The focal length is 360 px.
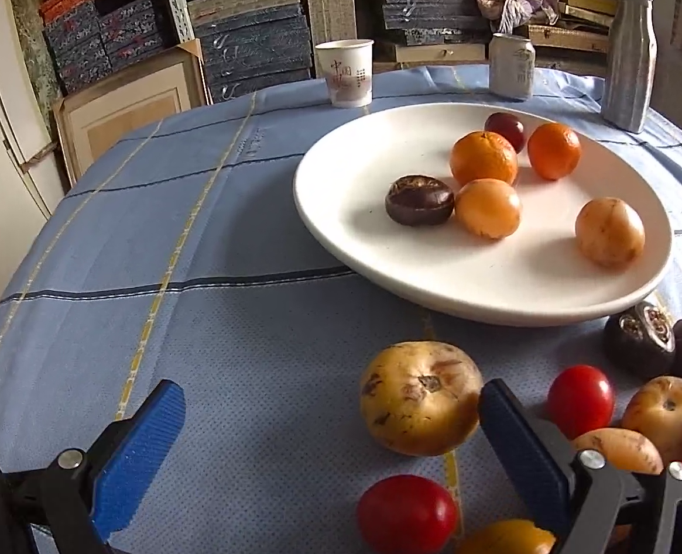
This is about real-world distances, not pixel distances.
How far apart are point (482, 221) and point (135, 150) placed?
457mm

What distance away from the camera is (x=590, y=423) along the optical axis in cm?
10.2

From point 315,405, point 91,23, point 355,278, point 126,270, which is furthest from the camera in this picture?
point 91,23

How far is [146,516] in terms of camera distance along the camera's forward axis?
11.4cm

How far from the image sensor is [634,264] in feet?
0.504

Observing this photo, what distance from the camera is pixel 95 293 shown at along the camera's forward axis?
21.8 centimetres

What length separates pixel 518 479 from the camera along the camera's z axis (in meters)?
0.075

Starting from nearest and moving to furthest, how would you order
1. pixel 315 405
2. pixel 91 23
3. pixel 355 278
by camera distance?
1. pixel 315 405
2. pixel 355 278
3. pixel 91 23

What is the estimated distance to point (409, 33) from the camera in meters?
1.033

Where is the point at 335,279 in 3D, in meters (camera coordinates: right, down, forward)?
(-0.003, 0.002, 0.202)

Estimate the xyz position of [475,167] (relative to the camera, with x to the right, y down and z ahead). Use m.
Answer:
(0.086, -0.071, 0.212)

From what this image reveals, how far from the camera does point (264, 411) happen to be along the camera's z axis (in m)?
0.150

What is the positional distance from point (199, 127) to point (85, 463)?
485mm

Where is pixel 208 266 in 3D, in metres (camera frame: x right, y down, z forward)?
(-0.086, -0.007, 0.225)

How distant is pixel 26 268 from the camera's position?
248mm

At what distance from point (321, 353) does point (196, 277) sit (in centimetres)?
10.3

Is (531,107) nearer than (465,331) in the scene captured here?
No

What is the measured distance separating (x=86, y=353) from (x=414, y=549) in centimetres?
20.7

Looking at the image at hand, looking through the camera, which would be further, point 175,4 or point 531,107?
point 175,4

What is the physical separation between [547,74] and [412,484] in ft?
2.101

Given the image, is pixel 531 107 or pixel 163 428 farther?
pixel 531 107

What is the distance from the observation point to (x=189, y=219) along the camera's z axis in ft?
0.889

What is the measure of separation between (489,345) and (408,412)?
7.1 centimetres
